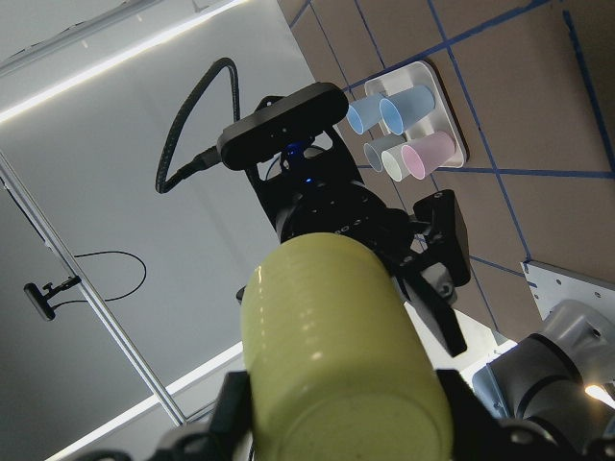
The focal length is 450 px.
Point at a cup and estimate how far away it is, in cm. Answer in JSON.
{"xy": [405, 108], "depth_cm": 83.2}
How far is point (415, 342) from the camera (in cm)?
14.1
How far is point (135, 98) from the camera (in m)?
1.756
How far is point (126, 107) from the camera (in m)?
1.756
